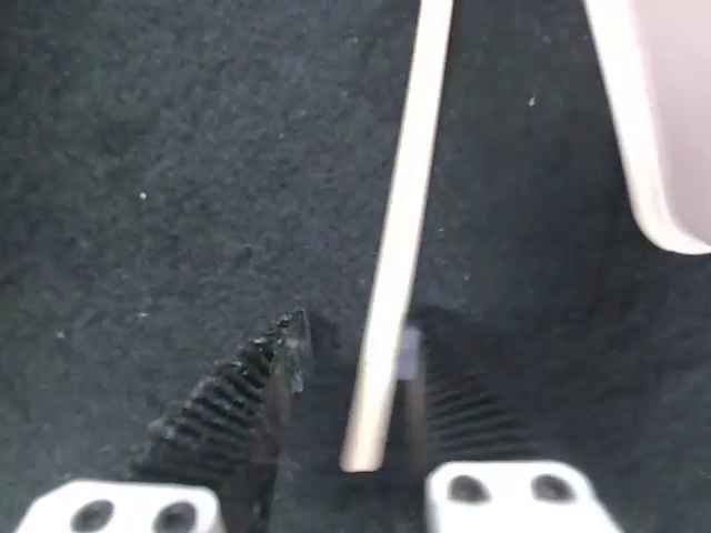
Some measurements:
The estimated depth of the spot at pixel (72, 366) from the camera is one hundred sixteen millimetres.
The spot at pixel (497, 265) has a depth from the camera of one hundred nineteen millimetres.
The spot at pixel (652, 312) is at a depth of one hundred twenty-eight millimetres.
